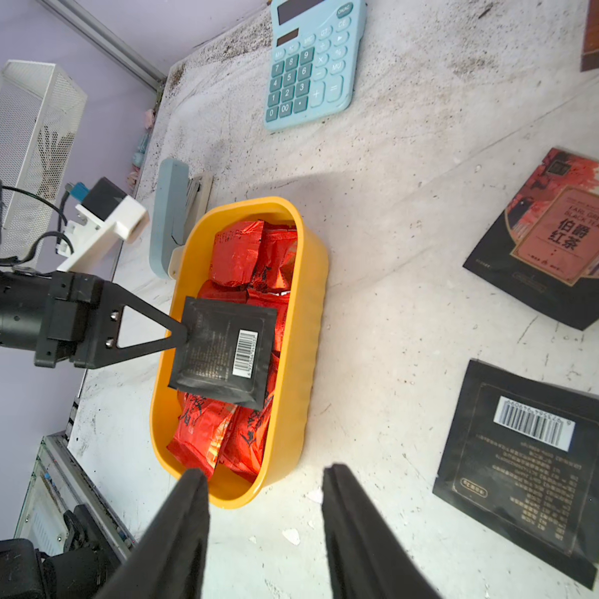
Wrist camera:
> Suppose the red tea bag at column 206, row 417 gets nudged to the right in the picture; would it end up more centred?
Yes.
> Suppose the red tea bag at column 206, row 417 and a cup placed at the exact middle of the image trade positions. Which way does the red tea bag at column 206, row 417 travel, left or right?
Right.
